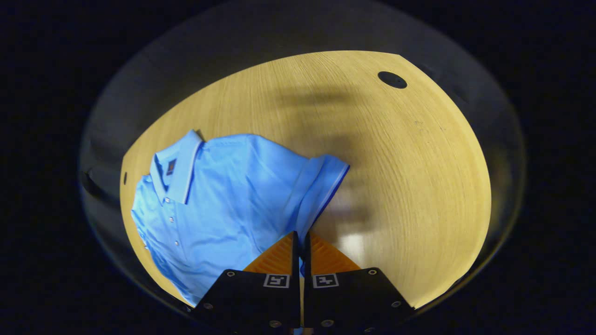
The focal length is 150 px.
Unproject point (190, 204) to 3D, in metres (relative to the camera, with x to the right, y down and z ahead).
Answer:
(-0.161, 0.055, 0.174)

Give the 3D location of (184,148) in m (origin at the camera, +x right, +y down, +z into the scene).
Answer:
(-0.192, -0.045, 0.194)

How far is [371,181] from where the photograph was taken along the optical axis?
0.146 meters

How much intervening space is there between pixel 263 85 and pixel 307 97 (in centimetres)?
8.7

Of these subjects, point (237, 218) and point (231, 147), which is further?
point (231, 147)

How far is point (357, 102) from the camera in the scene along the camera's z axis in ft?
0.562

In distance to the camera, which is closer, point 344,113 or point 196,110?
point 344,113

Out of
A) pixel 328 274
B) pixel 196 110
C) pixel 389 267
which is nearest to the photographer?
pixel 328 274

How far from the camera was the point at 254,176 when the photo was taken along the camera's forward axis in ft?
0.561

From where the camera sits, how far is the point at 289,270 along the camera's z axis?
0.250 ft

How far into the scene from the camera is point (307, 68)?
203 millimetres

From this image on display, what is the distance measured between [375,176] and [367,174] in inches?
0.41

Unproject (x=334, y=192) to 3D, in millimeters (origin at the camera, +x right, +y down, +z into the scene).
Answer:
(35, 24, 145)

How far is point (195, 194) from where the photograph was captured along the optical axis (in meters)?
0.177

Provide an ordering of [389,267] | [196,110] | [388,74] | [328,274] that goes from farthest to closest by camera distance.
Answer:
[196,110] > [388,74] > [389,267] > [328,274]

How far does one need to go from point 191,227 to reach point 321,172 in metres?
0.205

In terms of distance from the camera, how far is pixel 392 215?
0.133m

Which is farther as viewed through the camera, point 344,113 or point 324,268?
point 344,113

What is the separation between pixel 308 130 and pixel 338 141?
3.9 centimetres

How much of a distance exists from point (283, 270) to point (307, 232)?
6.2 cm

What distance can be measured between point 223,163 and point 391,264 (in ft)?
0.843

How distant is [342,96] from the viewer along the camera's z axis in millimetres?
177

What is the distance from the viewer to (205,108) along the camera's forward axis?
0.219 m
